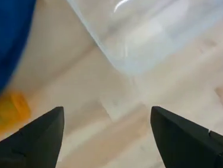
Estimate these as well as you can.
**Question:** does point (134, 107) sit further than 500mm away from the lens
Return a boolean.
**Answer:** False

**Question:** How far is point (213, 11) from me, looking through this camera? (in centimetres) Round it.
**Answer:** 27cm

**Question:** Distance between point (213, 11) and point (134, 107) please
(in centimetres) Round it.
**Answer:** 17cm

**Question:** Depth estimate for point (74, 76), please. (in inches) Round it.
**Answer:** 10in

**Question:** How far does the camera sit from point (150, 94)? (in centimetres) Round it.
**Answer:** 27cm

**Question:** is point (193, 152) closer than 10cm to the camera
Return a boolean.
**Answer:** True

